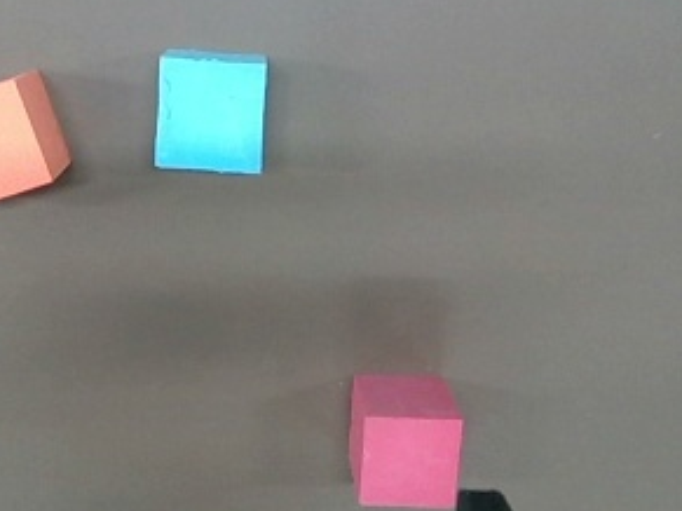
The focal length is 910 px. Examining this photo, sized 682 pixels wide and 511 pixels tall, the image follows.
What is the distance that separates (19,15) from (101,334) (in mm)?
206

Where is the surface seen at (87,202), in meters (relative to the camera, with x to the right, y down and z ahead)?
(-0.157, -0.033, 0.550)

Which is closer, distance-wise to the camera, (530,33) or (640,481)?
(530,33)

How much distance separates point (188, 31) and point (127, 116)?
0.207 feet

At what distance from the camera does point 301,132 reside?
1.810 feet

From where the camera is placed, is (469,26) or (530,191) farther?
(530,191)

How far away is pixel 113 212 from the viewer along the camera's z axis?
0.554 m

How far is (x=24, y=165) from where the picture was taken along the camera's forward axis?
478 millimetres

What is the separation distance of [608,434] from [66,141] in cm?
40.2

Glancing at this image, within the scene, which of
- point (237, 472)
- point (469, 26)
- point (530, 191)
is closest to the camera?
point (469, 26)

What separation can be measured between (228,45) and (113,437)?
26.7 centimetres

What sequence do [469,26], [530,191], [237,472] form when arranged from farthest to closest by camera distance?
[237,472] → [530,191] → [469,26]

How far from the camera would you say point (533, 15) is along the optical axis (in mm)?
545

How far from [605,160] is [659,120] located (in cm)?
4.0

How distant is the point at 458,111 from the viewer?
558 millimetres

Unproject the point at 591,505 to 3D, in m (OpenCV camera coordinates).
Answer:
(0.167, 0.167, 0.650)

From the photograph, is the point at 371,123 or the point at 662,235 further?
the point at 662,235

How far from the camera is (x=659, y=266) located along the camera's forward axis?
0.603 m

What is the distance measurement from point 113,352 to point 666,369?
36.0cm

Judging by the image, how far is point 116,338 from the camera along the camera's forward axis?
57.9cm

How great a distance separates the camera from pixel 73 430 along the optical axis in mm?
595

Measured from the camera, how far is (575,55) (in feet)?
1.821

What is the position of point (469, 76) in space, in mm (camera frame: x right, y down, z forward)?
(77, -109, 552)
